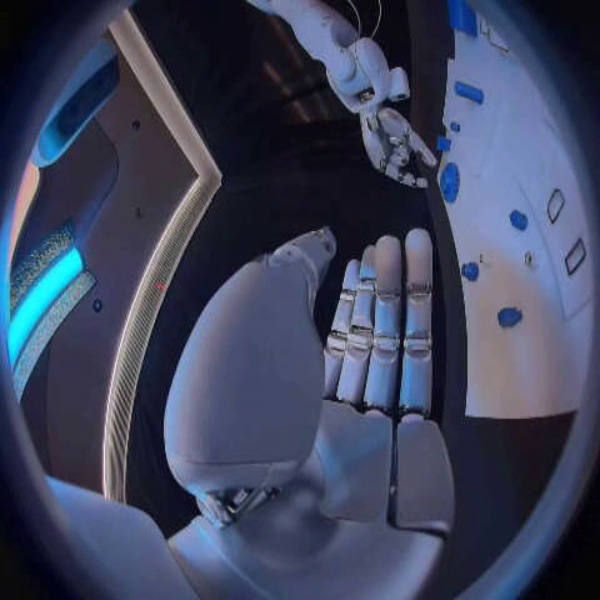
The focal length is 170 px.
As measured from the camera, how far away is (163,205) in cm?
103.1

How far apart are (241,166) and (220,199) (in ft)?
1.17

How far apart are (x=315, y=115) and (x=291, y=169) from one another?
0.40 metres

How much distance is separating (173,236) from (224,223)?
455 millimetres

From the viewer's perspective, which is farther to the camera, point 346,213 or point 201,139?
point 201,139

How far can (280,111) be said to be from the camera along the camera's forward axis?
1028mm

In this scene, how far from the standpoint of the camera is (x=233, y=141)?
4.079ft

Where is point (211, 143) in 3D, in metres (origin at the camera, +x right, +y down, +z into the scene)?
(-0.894, -1.234, 1.263)

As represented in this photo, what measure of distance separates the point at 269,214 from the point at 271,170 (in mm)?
439

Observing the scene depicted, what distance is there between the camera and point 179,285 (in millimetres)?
1047

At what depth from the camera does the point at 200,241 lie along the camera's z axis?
115.0 cm

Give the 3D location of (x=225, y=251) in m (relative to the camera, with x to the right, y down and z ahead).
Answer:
(-0.494, -0.248, 1.011)

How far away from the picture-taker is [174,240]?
1.09 metres

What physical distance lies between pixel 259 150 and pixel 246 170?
0.615 ft

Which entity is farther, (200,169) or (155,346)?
(200,169)

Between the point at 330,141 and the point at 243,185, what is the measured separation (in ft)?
2.50

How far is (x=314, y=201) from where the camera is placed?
935mm

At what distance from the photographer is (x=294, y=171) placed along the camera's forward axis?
1104 mm

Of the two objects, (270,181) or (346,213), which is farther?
(270,181)

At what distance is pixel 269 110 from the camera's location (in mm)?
1032

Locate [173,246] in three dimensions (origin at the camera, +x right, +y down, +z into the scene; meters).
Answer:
(-1.024, -0.337, 1.089)
